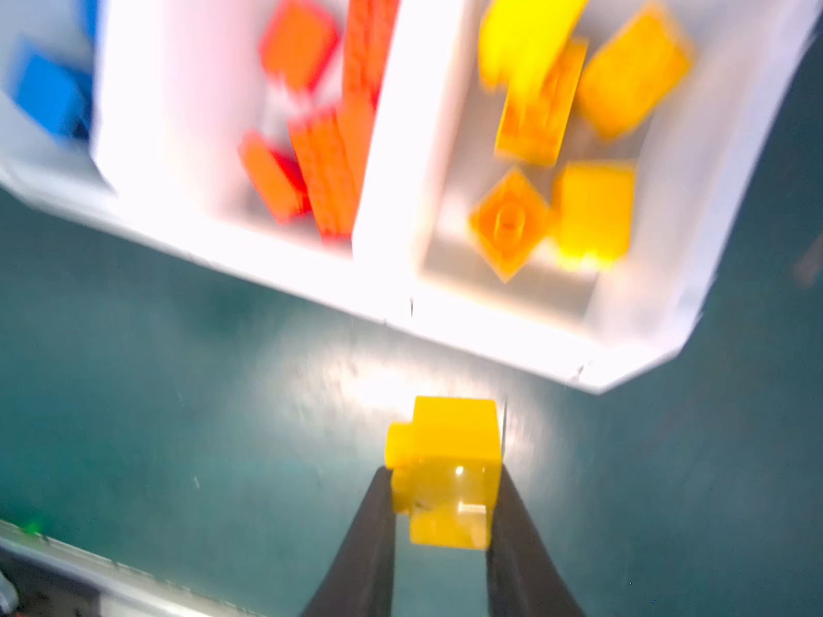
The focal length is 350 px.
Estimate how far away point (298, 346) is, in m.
0.24
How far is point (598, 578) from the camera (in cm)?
23.3
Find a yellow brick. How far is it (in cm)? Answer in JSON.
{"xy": [644, 61], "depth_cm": 15.2}
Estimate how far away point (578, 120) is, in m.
0.19
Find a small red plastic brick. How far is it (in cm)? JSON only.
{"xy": [297, 46], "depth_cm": 19.3}
